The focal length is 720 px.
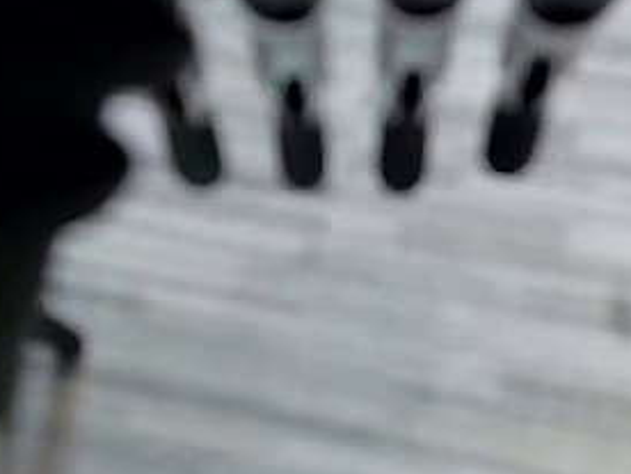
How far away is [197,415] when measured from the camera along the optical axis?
2.141 feet

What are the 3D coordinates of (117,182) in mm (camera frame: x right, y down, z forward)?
(-18, -5, 71)

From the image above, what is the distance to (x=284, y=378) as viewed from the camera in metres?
0.660

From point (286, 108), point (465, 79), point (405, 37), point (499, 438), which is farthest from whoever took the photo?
point (465, 79)

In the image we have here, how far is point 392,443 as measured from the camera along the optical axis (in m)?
0.624

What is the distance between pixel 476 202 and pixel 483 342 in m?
0.147

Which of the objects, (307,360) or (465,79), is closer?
(307,360)

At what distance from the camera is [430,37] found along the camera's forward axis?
13.8cm

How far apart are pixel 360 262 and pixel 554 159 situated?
23.0 centimetres

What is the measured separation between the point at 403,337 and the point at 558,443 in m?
0.168

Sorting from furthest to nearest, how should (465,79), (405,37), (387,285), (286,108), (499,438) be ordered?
(465,79) → (387,285) → (499,438) → (286,108) → (405,37)

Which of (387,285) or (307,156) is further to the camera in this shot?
(387,285)

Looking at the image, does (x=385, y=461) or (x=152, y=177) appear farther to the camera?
(x=152, y=177)

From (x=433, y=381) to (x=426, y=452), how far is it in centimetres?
6.5

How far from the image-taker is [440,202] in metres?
0.725

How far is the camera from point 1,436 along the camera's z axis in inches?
3.20

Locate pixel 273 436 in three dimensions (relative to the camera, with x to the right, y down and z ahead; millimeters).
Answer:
(-37, 179, 638)

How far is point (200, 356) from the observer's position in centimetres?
67.8

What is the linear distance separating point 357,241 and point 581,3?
1.994ft

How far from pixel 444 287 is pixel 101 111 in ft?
2.086

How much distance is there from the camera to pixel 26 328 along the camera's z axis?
0.253 ft

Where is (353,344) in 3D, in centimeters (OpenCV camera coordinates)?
(3.7, 10.1, 66.9)

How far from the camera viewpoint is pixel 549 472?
599 millimetres
